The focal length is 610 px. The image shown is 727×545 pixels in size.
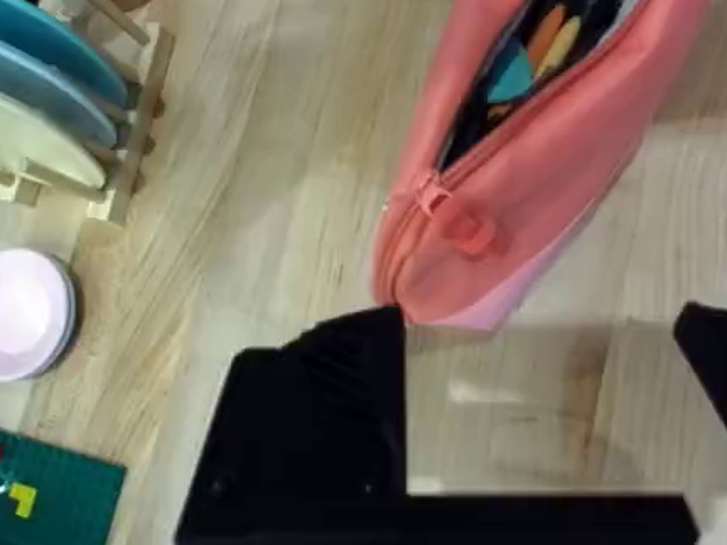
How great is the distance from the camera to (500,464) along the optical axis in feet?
0.992

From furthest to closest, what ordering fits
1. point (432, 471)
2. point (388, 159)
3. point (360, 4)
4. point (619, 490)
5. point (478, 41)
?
point (360, 4) > point (388, 159) > point (432, 471) > point (619, 490) > point (478, 41)

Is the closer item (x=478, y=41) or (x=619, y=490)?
(x=478, y=41)

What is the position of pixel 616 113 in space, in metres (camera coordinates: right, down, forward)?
(0.103, -0.064, 0.244)

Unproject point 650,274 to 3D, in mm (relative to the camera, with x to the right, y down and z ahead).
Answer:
(144, 1, 299)

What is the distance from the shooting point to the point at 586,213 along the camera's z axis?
1.027 feet

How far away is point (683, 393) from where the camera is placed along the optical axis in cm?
28.5

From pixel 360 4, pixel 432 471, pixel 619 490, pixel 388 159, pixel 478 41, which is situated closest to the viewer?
pixel 478 41

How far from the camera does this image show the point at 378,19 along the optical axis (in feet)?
1.197

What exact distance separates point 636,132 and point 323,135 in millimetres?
174

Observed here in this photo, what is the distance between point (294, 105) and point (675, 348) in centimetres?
24.9

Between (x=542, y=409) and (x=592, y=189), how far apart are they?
0.111 metres

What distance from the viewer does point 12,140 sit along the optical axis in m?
0.336

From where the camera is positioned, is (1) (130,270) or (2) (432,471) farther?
(1) (130,270)

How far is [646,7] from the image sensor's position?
0.239 m

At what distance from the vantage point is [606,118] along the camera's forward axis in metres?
0.243

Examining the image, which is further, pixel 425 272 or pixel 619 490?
pixel 619 490

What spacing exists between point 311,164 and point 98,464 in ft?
0.689

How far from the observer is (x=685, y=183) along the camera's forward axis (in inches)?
11.90

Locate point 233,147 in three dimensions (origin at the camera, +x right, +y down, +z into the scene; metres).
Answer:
(-0.078, -0.075, 0.376)

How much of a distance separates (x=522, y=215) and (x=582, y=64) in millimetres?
64

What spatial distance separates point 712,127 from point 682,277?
3.14 inches

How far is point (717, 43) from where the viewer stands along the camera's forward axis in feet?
1.018
